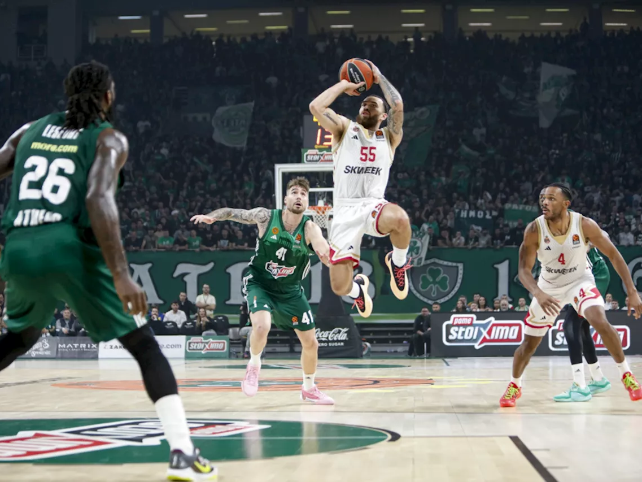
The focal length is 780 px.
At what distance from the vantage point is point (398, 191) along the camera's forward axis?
24.3 meters

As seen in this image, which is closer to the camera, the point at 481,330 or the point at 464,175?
the point at 481,330

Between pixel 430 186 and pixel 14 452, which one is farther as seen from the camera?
pixel 430 186

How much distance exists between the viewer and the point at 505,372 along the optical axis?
12.3m

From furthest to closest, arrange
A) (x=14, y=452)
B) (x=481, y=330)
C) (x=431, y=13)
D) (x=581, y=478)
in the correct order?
(x=431, y=13) > (x=481, y=330) > (x=14, y=452) > (x=581, y=478)

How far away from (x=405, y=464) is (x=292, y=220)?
414 centimetres

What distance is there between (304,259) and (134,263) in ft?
45.7

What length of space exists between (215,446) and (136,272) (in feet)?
55.2

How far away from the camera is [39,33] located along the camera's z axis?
30.0 m

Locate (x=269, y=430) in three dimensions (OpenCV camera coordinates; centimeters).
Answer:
(-37, 135, 555)

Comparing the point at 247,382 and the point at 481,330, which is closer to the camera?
the point at 247,382

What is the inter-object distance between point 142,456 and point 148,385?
824 millimetres

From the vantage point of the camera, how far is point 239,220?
8.28m

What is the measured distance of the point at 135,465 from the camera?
413cm

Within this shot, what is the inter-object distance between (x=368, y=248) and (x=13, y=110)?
48.6 ft

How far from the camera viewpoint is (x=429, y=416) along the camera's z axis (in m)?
6.38

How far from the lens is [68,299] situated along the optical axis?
3781 mm

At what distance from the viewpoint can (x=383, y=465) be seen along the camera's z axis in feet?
13.6

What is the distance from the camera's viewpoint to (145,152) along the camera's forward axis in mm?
26881

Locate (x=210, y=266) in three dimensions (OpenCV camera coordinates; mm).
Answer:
(-2963, 680, 20839)

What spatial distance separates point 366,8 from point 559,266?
2537 centimetres

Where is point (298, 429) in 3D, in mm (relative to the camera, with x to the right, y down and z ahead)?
(-158, 1355, 5597)

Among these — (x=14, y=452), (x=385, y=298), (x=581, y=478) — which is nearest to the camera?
(x=581, y=478)
